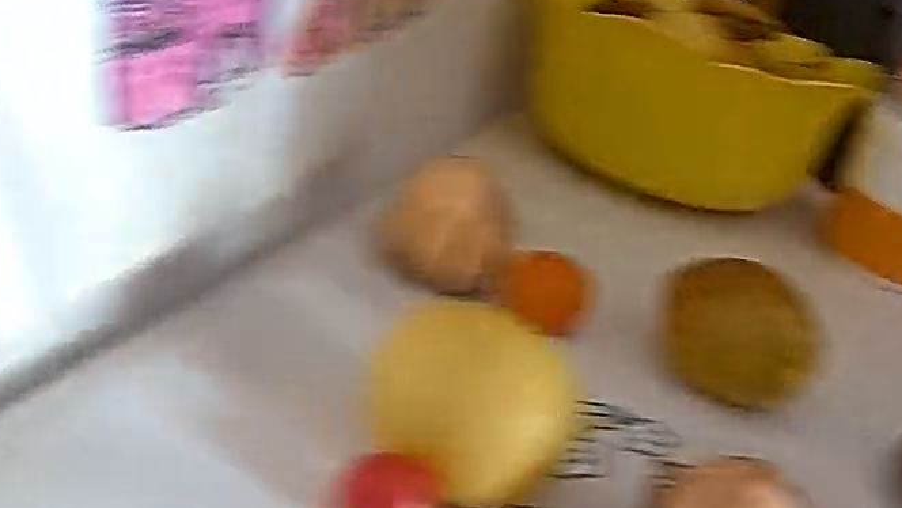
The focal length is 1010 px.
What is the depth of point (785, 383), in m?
0.352
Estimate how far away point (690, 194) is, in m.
0.518
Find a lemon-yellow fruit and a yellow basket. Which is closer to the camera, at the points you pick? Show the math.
Lemon-yellow fruit: pixel (472, 391), depth ≈ 26.2 cm
Yellow basket: pixel (630, 98), depth ≈ 48.9 cm
Compare the depths: 26.2 < 48.9
Answer: lemon-yellow fruit
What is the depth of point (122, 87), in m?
0.253
